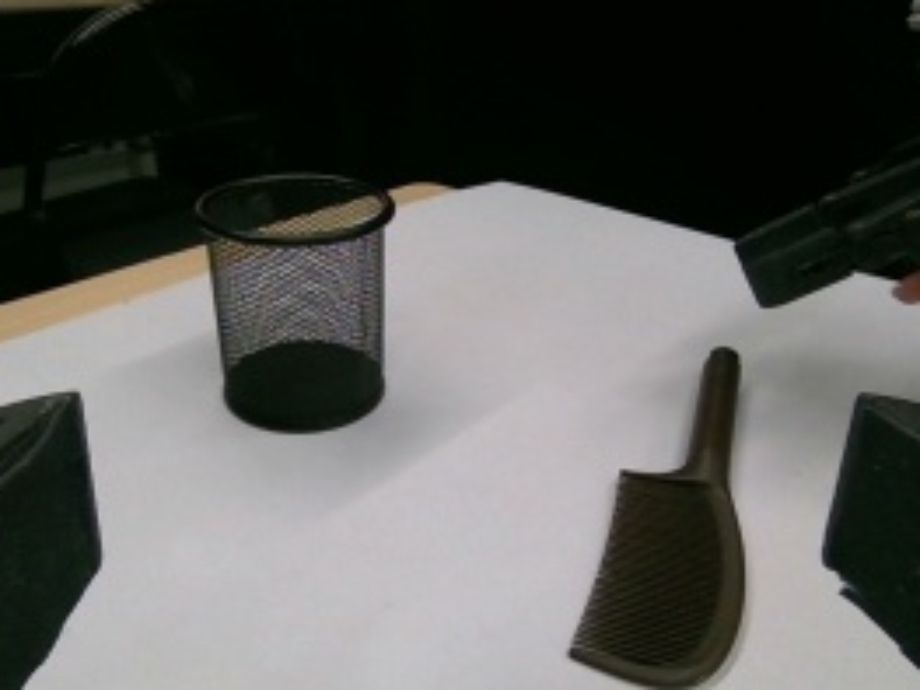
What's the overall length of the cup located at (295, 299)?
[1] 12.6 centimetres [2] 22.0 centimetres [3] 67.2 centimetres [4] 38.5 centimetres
1
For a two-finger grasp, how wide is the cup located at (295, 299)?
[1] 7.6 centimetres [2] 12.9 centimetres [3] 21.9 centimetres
1
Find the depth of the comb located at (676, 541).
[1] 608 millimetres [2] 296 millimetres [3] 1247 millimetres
2
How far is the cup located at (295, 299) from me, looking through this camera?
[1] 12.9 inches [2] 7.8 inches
1
